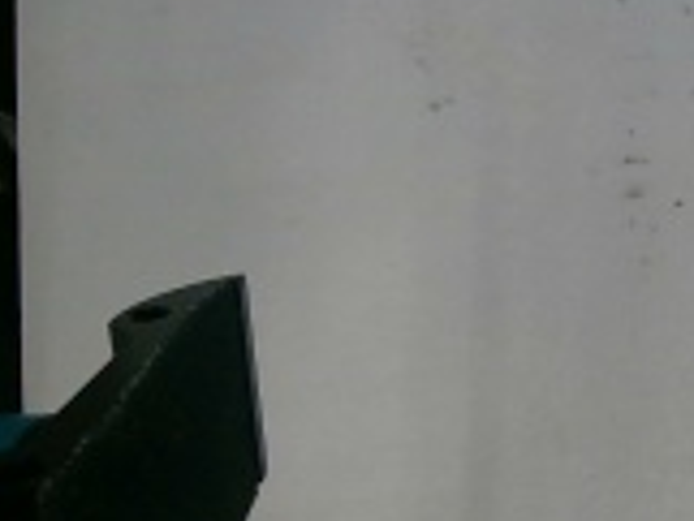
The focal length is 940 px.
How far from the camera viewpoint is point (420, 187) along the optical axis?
0.955ft

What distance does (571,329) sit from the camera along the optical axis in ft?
0.944

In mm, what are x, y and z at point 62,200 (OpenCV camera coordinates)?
(-80, -18, 293)

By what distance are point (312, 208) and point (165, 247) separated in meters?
0.044

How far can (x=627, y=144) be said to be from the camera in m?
0.290

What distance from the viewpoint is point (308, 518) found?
287 mm

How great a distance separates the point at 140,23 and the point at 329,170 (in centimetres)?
7.0

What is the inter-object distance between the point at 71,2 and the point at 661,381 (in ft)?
0.700

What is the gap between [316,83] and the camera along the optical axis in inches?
11.55

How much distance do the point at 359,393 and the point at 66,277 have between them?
91 mm

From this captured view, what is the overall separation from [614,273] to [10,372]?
246 mm

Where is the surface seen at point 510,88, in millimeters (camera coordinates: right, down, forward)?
(52, -55, 292)

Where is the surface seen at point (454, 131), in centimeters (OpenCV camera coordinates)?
(3.4, -4.0, 29.2)

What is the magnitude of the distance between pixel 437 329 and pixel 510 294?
0.083ft

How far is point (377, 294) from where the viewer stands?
0.290 meters

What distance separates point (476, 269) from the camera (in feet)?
0.949

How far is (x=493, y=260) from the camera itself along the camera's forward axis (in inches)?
11.40

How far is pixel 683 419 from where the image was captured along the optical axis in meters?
0.286
